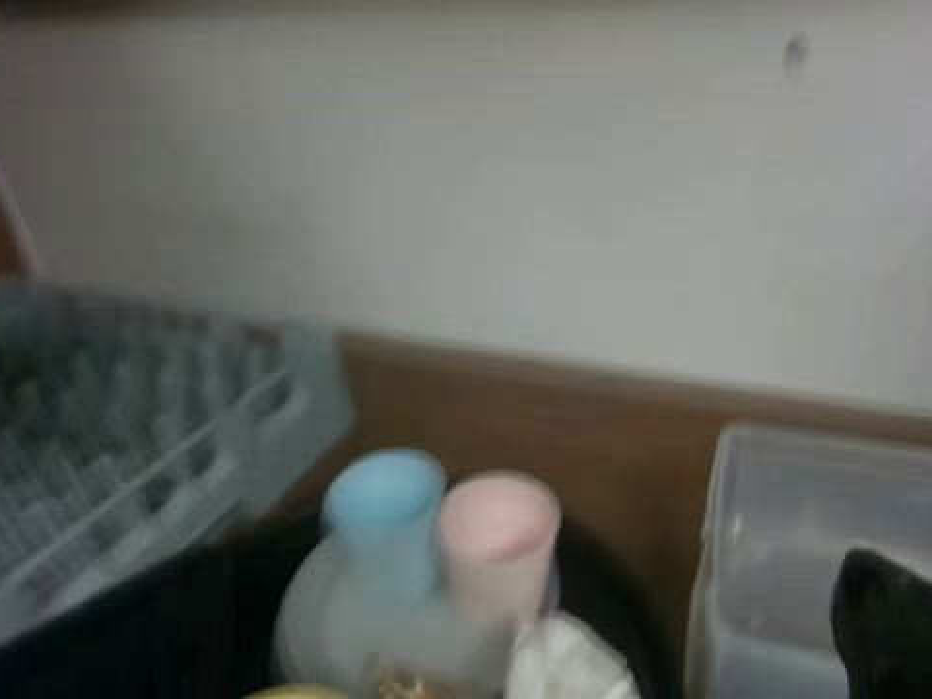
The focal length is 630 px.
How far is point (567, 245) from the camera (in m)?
0.67
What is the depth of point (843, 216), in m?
0.57
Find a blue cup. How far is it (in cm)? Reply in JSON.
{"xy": [385, 494], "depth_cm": 45.8}
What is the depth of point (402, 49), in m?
0.63
